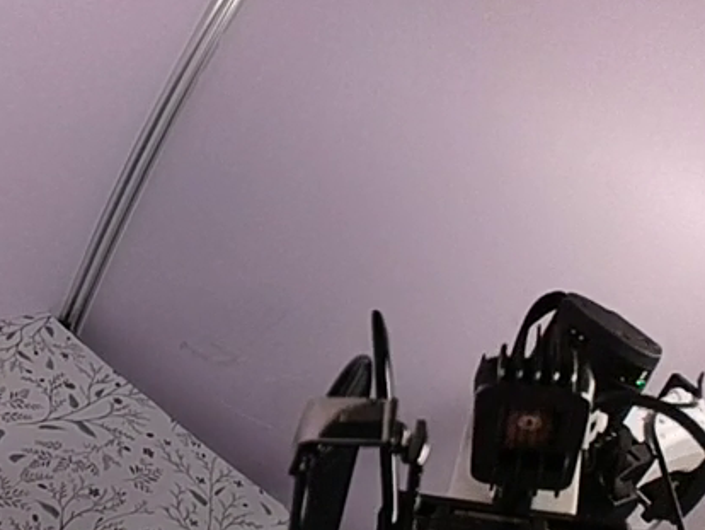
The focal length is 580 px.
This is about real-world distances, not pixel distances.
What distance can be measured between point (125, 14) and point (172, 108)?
0.630 ft

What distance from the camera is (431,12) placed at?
75.9 centimetres

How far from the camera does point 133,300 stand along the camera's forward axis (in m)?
0.89

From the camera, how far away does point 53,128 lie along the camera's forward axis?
0.68 m

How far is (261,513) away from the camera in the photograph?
72.5 cm

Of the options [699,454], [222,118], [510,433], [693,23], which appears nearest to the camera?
[510,433]

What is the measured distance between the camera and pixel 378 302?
791 mm

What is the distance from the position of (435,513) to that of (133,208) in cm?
80.1

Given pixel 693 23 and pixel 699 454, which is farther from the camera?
pixel 693 23

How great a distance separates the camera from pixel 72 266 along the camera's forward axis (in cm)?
86.4

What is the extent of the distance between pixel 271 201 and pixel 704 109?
620 millimetres

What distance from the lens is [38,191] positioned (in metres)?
0.71

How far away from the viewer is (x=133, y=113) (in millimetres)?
806

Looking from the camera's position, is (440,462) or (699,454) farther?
(440,462)

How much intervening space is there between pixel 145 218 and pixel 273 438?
1.311ft

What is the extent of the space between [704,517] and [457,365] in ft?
1.42

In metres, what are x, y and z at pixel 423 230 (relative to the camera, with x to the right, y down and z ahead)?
(0.094, -0.046, 0.773)

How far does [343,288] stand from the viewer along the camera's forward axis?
0.80 m

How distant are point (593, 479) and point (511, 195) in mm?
504

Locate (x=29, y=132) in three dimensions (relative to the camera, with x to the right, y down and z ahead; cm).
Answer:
(-40.2, -17.5, 64.2)

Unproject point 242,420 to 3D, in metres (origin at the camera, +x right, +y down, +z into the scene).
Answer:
(-0.165, 0.235, 0.848)

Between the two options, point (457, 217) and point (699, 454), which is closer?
point (699, 454)

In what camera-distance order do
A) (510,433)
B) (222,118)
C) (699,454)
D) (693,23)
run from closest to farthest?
(510,433)
(699,454)
(693,23)
(222,118)
